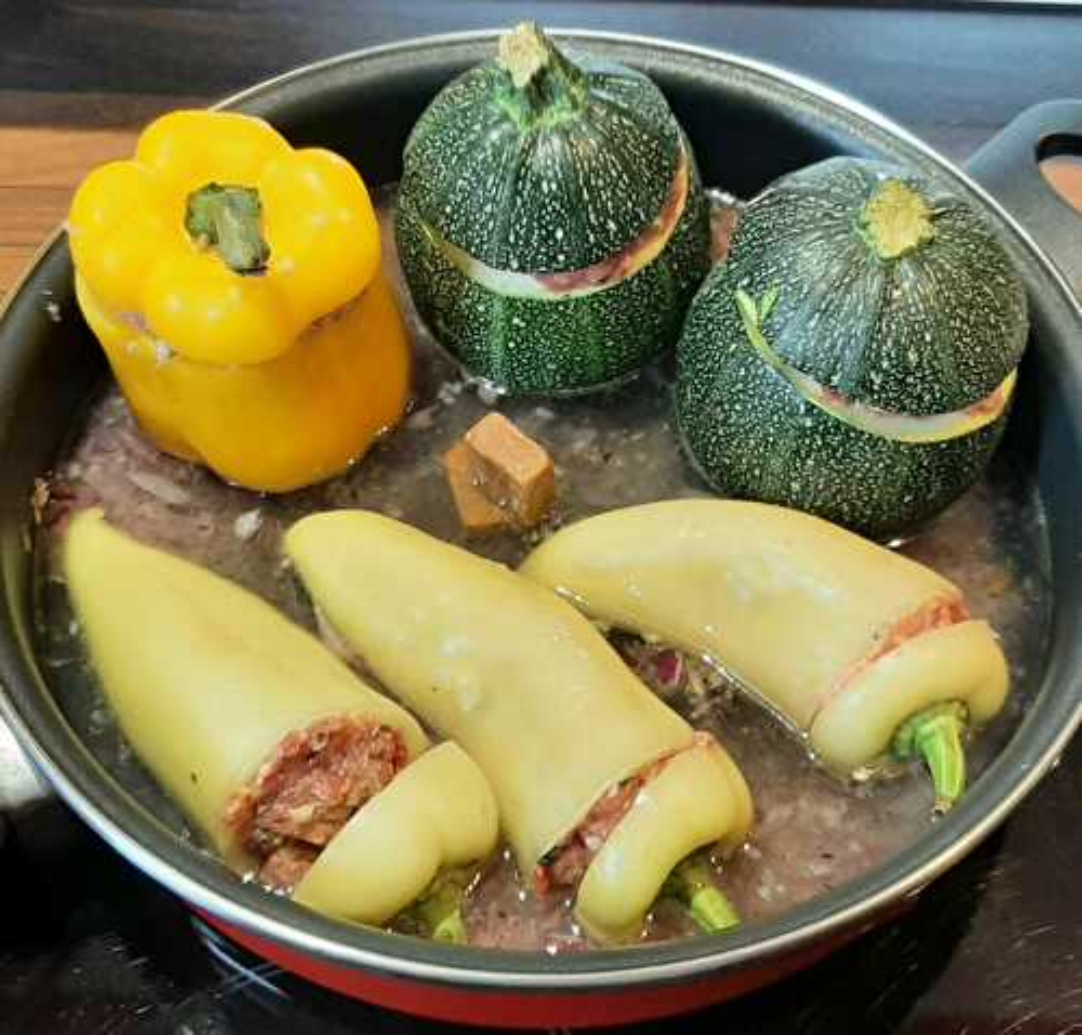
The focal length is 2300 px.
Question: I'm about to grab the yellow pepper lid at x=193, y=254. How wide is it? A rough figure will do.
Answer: 80mm

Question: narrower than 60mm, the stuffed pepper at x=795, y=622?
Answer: yes

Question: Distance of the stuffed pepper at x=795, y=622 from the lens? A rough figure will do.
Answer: 583mm

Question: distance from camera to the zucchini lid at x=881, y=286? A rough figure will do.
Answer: 575mm

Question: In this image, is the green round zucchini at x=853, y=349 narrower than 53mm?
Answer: no

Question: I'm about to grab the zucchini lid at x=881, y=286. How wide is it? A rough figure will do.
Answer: 79mm

